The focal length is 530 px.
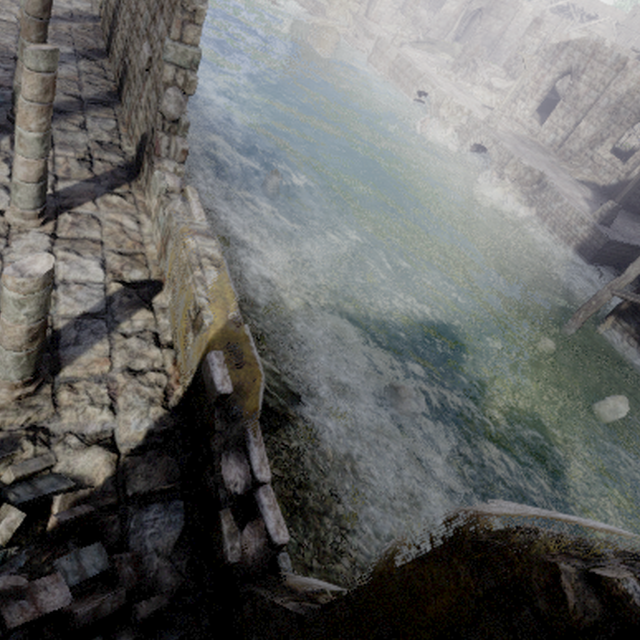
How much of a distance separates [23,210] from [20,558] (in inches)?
233

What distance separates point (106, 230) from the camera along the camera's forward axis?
9763 millimetres

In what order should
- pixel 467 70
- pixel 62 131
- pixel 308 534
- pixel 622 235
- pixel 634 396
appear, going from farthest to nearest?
1. pixel 467 70
2. pixel 622 235
3. pixel 634 396
4. pixel 62 131
5. pixel 308 534

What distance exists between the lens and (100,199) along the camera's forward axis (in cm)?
1032

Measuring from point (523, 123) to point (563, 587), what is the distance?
39.8 metres

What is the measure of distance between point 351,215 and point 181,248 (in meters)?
14.8

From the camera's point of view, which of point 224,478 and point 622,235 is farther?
point 622,235

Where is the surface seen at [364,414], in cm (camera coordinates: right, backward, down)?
(99, -1400, 225)

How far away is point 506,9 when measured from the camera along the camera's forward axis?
177ft

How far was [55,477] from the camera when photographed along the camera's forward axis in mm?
6387

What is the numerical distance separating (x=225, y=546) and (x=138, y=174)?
8.43 m

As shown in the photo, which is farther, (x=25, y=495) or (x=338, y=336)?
(x=338, y=336)

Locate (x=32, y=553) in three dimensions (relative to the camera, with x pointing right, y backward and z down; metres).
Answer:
(-2.98, -5.44, 2.37)

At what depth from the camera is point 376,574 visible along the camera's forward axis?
4.27m

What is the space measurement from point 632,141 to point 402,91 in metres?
19.3

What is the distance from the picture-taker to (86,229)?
9.55 meters

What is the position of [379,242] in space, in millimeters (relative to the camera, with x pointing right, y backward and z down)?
(2283, -21828, -3260)

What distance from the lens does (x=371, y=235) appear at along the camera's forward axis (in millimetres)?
21944

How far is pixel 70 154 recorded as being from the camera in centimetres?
1087

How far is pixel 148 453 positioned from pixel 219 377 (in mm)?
1464

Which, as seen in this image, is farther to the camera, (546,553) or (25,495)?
(25,495)

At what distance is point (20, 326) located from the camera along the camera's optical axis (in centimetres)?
587

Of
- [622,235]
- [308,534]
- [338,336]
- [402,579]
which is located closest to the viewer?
[402,579]
